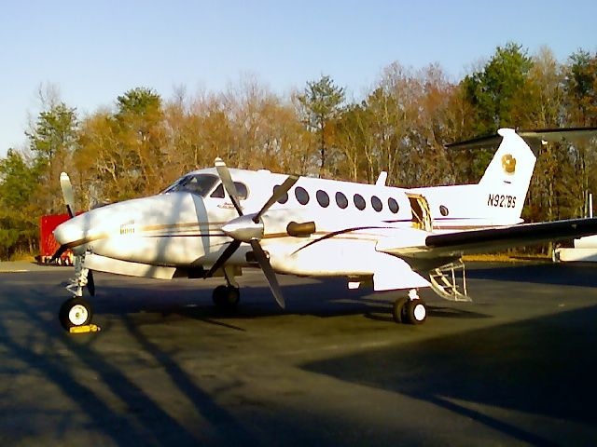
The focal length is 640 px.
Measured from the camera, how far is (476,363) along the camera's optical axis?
898 cm

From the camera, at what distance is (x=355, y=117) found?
168 ft

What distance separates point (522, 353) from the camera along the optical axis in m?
9.71

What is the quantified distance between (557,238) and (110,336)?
8668 mm

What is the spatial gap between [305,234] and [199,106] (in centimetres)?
3976

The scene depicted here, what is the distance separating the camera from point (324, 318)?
13922mm

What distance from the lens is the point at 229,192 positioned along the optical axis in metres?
12.1

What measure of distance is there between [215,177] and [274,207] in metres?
1.32

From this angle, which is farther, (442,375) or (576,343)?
(576,343)

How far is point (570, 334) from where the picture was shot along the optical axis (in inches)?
450

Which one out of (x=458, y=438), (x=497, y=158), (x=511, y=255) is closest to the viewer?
(x=458, y=438)

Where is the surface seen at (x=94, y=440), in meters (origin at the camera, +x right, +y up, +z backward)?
(-1.77, -1.89, -5.52)

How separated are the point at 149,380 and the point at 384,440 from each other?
3.54 m

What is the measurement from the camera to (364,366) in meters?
8.85

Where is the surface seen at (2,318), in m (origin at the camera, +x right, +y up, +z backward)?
(-6.71, -2.14, -14.44)

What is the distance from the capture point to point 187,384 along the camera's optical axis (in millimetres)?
7746

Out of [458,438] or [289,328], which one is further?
[289,328]

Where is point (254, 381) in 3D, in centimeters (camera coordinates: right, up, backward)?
(-55, -197, -794)

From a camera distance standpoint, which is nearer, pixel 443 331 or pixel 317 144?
pixel 443 331

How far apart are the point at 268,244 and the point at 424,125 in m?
39.0

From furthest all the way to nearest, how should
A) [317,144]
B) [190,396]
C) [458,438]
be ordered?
[317,144] → [190,396] → [458,438]

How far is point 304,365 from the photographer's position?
29.3ft

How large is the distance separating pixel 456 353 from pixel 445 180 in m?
39.0
